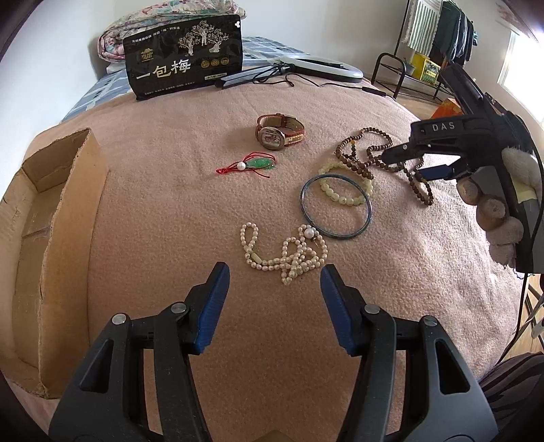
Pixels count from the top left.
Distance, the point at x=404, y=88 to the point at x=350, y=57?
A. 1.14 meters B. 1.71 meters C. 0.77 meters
C. 0.77 meters
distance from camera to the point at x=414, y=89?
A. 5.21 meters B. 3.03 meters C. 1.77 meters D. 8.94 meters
C. 1.77 meters
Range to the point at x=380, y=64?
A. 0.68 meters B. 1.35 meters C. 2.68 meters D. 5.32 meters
B. 1.35 meters
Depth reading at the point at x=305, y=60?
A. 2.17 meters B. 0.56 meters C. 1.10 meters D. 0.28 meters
B. 0.56 meters
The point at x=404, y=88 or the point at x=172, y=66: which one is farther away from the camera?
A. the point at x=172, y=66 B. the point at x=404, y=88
B. the point at x=404, y=88
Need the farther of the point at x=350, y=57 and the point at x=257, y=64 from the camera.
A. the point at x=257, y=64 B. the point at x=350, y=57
B. the point at x=350, y=57
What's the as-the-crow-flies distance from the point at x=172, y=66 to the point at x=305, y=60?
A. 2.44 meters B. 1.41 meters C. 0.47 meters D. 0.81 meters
C. 0.47 meters
